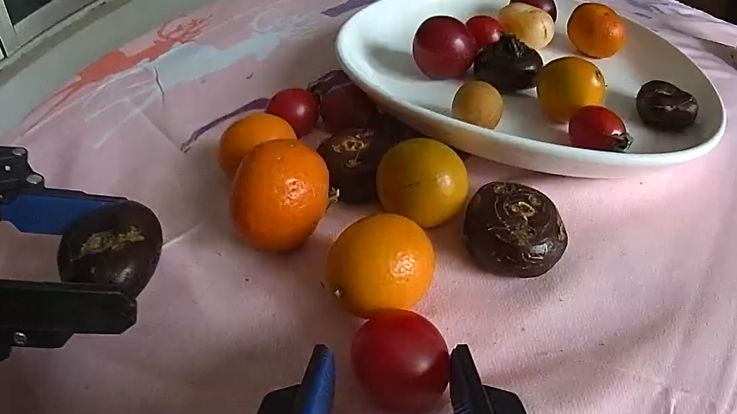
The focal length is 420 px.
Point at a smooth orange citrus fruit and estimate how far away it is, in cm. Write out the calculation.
Position in the image: (380, 265)
Edges: (327, 274), (435, 253)
Size in the image = √((435 − 327)² + (274 − 253)²) = 110 px
Physical size ≈ 3.7 cm
Depth = focal length × physical size ÷ size in the image = 420 × 3.7 ÷ 110 = 14.1 cm
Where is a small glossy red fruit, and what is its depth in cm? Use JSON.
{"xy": [401, 360], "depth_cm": 11.4}
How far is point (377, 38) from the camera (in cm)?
26.8
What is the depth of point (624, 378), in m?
0.125
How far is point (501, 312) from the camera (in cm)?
15.0
